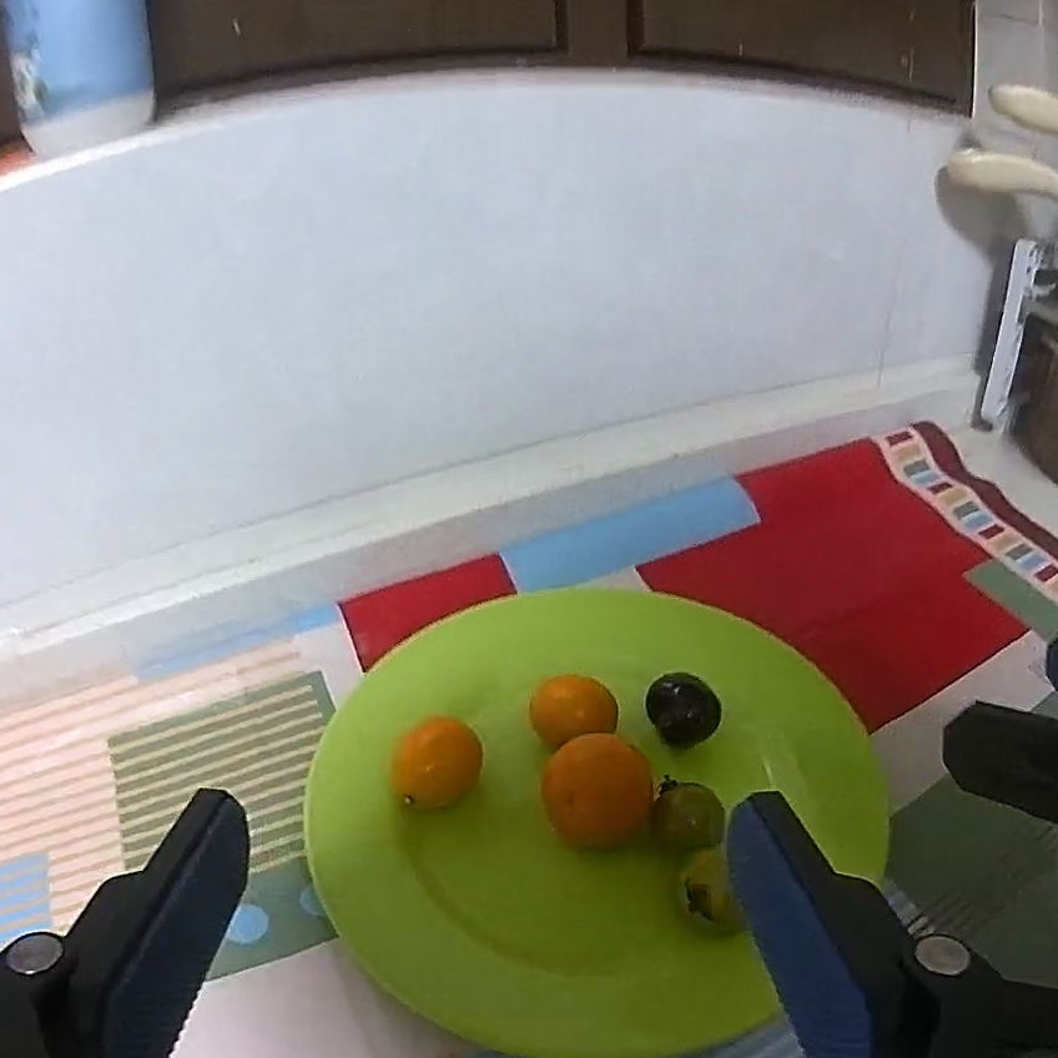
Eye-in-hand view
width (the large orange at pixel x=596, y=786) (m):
0.039
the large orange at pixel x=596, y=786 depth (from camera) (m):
0.255
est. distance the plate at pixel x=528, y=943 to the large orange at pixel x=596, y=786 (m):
0.059
